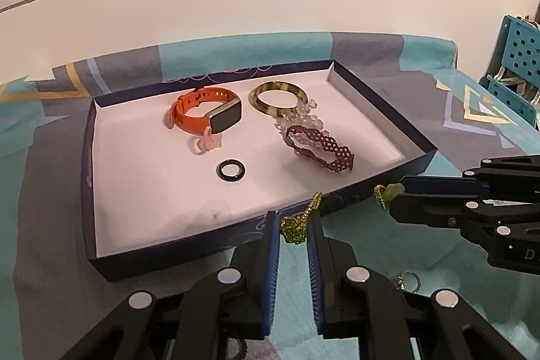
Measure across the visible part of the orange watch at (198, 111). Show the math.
True size ≈ 7.1 cm
Edge pixels: (169, 113), (241, 109)
Size in the image = √((241 - 169)² + (113 - 109)²) = 72 px
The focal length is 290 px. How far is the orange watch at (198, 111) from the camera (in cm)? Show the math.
Distance = focal length × true size / size in the image = 290 × 7.1 / 72 = 28.6 cm
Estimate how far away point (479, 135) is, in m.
0.345
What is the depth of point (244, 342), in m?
0.139
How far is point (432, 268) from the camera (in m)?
0.191
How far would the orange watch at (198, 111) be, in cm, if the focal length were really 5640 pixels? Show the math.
Distance = focal length × true size / size in the image = 5640 × 7.1 / 72 = 556.2 cm
